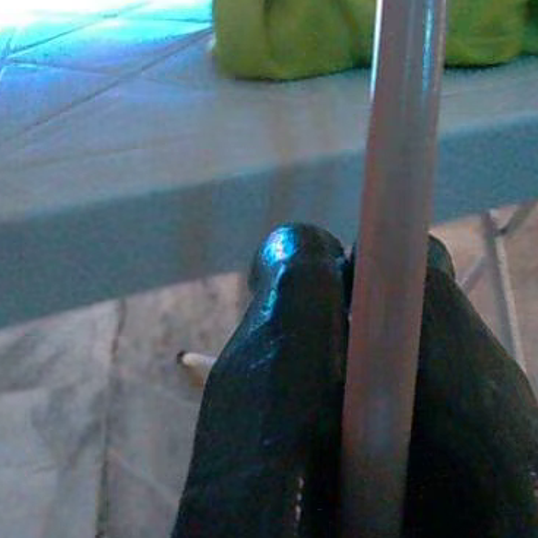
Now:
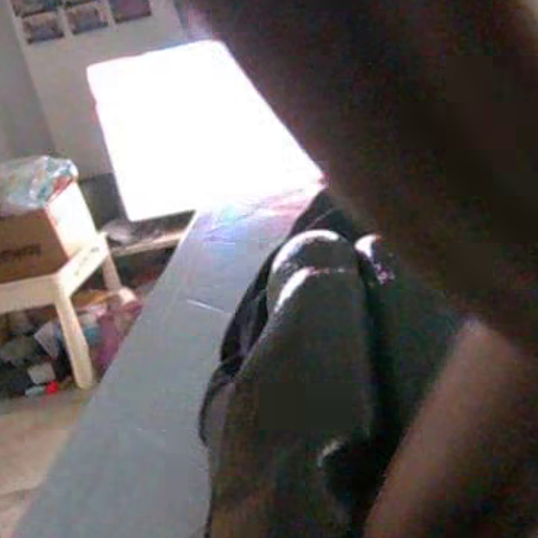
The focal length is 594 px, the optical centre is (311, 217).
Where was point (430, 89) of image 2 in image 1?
moved
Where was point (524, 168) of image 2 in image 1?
moved
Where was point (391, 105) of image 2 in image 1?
moved
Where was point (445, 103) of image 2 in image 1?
moved
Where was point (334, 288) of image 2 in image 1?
on the gripper
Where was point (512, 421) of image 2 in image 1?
on the gripper
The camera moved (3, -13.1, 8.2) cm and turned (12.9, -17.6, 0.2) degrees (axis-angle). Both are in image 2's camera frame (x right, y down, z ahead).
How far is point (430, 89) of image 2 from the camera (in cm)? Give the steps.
In image 1: it moved, so can't triangulate
Estimated depth ≈ 5.2 cm
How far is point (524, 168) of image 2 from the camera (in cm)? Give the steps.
In image 1: it moved, so can't triangulate
Estimated depth ≈ 5.3 cm
